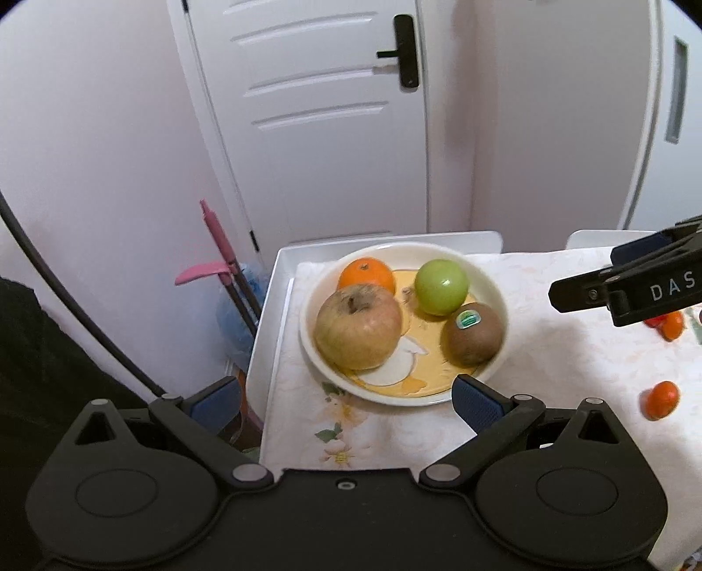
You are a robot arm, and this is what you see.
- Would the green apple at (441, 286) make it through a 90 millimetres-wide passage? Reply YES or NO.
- YES
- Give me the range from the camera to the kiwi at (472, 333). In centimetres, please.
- roughly 25.6 centimetres
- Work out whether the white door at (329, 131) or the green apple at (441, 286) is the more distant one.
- the white door
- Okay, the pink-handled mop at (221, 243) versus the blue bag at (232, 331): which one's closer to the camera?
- the pink-handled mop
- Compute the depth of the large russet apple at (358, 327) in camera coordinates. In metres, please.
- roughly 0.244 metres
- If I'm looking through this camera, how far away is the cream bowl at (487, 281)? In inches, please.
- roughly 12.3 inches
